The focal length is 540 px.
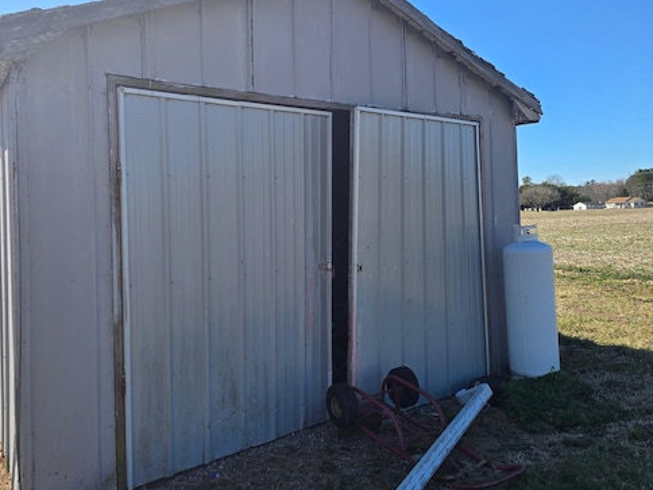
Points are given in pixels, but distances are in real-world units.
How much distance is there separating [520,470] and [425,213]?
2299 millimetres

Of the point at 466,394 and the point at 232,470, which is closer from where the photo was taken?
the point at 232,470

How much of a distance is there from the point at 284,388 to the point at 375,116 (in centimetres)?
231

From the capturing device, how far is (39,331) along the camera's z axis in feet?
10.6

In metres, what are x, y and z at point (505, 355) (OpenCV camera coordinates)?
(1.83, 1.13, 5.51)

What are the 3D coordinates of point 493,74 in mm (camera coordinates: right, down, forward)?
(1632, -1664, 5157)

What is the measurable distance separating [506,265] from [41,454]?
4.00 metres

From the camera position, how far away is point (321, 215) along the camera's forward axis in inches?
174

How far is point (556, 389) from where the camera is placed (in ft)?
15.7

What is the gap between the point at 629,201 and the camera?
7216cm

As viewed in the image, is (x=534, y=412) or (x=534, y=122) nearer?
(x=534, y=412)

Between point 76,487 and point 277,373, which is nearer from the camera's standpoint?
point 76,487

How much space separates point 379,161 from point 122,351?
246cm

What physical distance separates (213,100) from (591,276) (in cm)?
1145

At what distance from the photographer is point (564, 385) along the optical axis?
16.0 ft

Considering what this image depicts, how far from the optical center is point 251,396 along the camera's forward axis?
4.03 metres

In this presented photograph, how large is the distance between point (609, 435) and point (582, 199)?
7884cm

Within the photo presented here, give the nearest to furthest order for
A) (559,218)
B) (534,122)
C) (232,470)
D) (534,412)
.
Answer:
1. (232,470)
2. (534,412)
3. (534,122)
4. (559,218)

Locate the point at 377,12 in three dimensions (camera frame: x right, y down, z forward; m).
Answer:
(0.44, -2.00, 4.57)

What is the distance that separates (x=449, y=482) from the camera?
11.2 ft

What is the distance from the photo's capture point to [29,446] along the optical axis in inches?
126

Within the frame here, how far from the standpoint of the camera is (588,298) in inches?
388

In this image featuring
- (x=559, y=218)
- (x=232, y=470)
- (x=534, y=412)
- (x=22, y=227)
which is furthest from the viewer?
(x=559, y=218)
